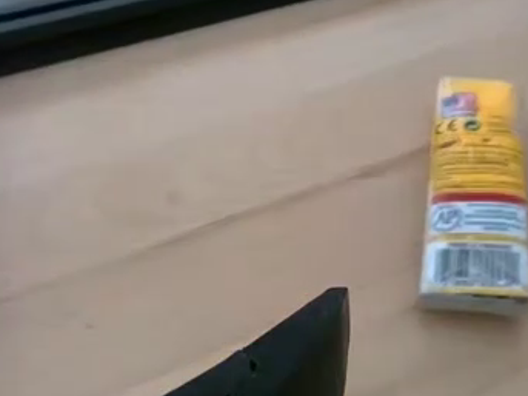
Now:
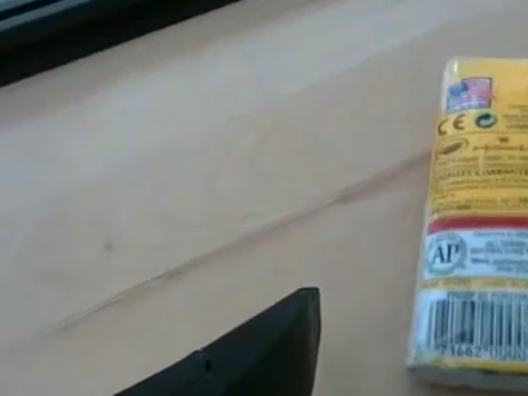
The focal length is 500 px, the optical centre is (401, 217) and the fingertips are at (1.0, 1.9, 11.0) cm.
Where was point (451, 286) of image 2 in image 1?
[451, 239]
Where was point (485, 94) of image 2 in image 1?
[471, 106]
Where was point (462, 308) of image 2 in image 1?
[459, 254]
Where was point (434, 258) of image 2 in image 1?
[438, 220]
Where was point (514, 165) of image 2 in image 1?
[495, 158]
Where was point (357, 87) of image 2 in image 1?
[369, 91]
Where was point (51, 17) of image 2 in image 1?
[118, 8]
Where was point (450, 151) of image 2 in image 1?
[446, 146]
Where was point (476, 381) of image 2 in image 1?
[467, 304]
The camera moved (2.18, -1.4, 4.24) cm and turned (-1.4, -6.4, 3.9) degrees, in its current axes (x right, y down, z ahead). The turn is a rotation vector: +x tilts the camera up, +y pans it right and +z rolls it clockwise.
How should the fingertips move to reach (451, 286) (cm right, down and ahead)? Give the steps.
Match in image 1: (451, 239)
Lens distortion: small
Without the rotation = (451, 239) rotated by (1.4, 6.4, -3.9) degrees = (509, 222)
Disparity in y = 222 - 286 = -64 px
Pixels from centre = 222 - 217 = 5 px
Depth = (focal length * move down - pixels from centre * move ahead) / disparity = (500 * (-1.4) - 5 * 4.24) / (-64) = (-700 - 21.2) / (-64) = -721.2 / (-64) = 11.3 cm
Right of the camera = (x - centre x) * depth / focal length = (451 - 401) * 11.3 / 500 = 1.1 cm
Down from the camera = (y - centre y) * depth / focal length = (286 - 217) * 11.3 / 500 = 1.6 cm
Offset = (right, down, depth) - fingertips = (1.1, 1.6, 11.3) - (1.0, 1.9, 11.0) = (0.1, -0.3, 0.3) cm
Between the fingers? yes
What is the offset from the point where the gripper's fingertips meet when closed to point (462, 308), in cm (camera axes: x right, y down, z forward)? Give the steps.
Match in image 1: (459, 254)
Lens distortion: small
Without the rotation = (459, 254) rotated by (1.4, 6.4, -3.9) degrees = (518, 236)
Disparity in y = 236 - 308 = -72 px
Pixels from centre = 236 - 217 = 19 px
Depth = (focal length * move down - pixels from centre * move ahead) / disparity = (500 * (-1.4) - 19 * 4.24) / (-72) = (-700 - 80.56) / (-72) = -780.56 / (-72) = 10.8 cm
Right of the camera = (x - centre x) * depth / focal length = (462 - 401) * 10.8 / 500 = 1.3 cm
Down from the camera = (y - centre y) * depth / focal length = (308 - 217) * 10.8 / 500 = 2.0 cm
Offset = (right, down, depth) - fingertips = (1.3, 2.0, 10.8) - (1.0, 1.9, 11.0) = (0.3, 0.1, -0.2) cm
Between the fingers? yes
